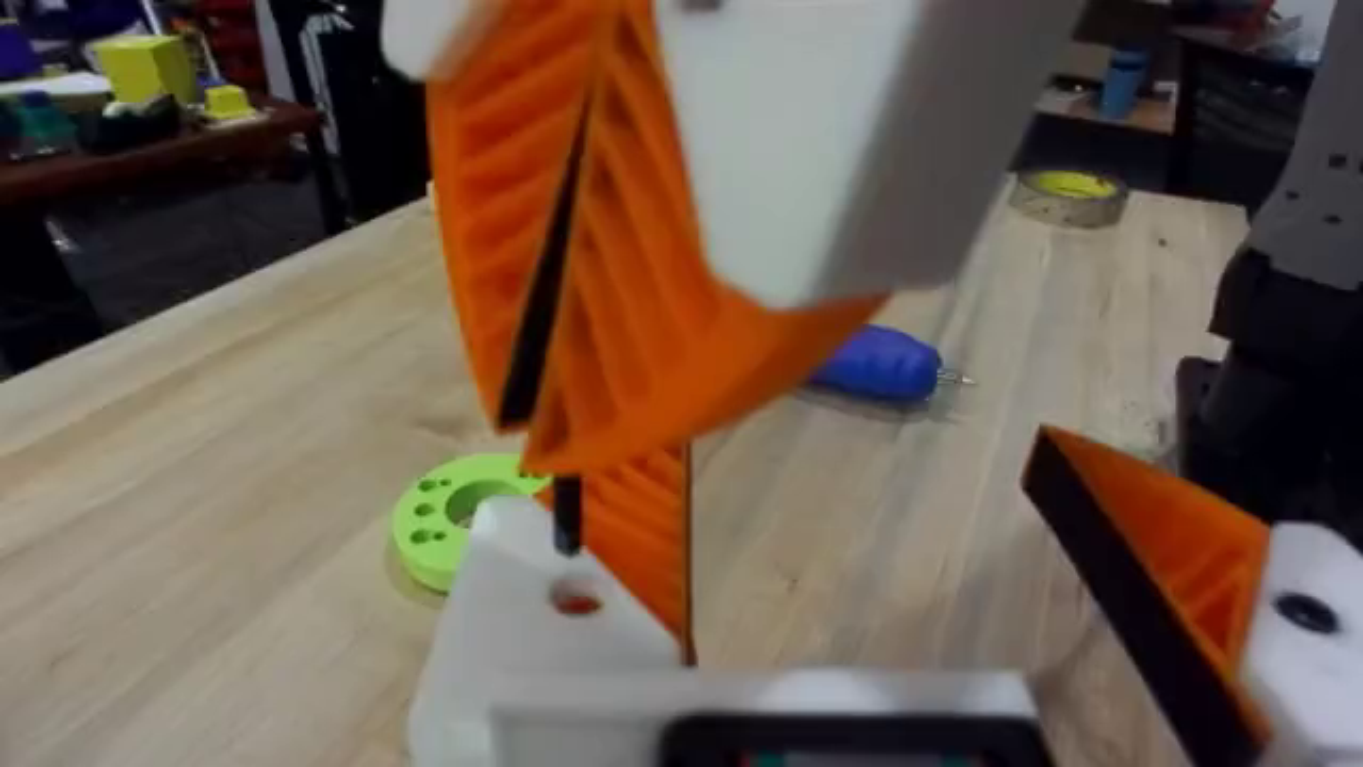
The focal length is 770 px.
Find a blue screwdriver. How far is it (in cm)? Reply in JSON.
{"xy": [874, 367], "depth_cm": 48.0}
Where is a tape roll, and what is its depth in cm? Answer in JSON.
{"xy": [1068, 192], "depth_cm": 76.0}
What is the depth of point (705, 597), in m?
0.37
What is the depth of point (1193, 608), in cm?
13.1
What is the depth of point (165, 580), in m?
0.37
